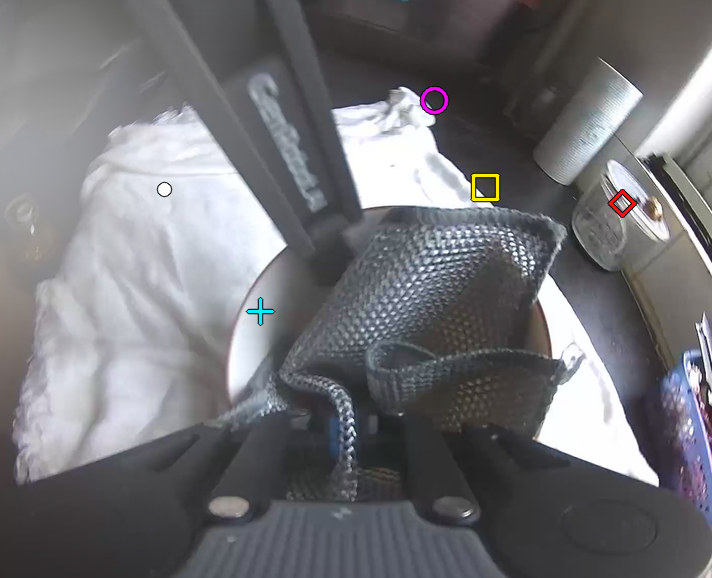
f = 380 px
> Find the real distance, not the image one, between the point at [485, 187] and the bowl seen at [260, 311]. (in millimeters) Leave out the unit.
294
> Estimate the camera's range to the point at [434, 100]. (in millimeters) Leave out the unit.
452
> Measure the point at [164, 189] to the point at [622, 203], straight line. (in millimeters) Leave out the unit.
400
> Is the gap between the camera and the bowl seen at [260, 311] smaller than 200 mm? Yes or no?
yes
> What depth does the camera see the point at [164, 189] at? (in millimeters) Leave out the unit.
216
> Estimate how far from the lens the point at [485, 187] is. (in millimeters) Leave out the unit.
356
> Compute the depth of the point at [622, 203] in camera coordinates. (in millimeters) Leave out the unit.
309
